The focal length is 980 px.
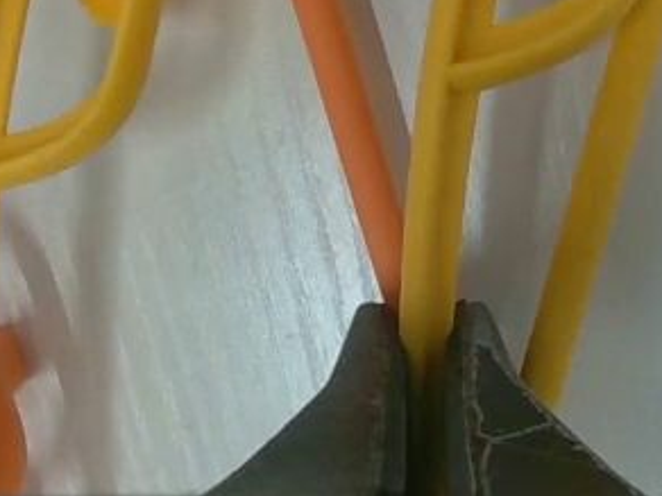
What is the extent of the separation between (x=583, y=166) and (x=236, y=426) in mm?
74

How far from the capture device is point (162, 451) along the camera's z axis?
0.176 m

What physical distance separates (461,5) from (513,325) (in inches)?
2.08

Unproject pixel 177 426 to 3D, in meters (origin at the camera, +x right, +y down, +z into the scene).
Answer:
(-0.026, 0.031, 0.173)

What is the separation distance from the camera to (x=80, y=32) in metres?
0.161

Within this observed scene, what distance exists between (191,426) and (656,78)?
0.316 feet

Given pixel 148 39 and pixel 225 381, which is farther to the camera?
pixel 225 381

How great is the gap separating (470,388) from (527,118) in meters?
0.053

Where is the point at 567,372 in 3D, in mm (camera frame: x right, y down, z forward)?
(36, 19, 147)

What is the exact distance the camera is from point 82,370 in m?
0.177

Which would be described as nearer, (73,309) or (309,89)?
(309,89)

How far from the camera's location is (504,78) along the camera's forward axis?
0.406 feet

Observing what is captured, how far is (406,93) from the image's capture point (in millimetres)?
147

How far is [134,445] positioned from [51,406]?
0.056 ft

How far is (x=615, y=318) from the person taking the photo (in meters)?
0.146

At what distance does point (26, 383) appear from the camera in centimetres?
18.1

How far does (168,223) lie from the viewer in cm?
16.6

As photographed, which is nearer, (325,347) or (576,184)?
(576,184)

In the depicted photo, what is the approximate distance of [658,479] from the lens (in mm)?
148

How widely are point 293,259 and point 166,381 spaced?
0.033 meters

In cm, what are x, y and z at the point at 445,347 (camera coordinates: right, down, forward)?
(1.5, 1.3, 12.3)
